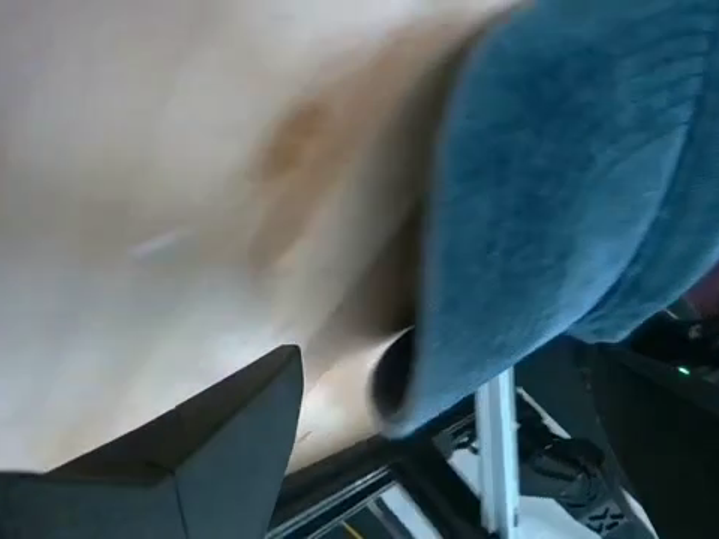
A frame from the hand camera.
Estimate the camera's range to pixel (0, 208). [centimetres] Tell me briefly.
Seen from the camera, pixel (0, 208) lies at a depth of 6.8 cm.
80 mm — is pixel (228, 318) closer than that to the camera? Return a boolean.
false
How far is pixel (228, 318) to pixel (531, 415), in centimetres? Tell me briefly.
The vector from pixel (228, 318) to pixel (531, 415) has a length of 45.6 cm.
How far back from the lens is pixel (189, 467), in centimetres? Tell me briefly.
Pixel (189, 467) sits 6.3 cm from the camera.
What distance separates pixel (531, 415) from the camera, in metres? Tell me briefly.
The range from the camera to pixel (531, 415) is 0.498 m.
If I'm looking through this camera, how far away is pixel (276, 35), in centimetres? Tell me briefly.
Pixel (276, 35) is at a depth of 7.4 cm.
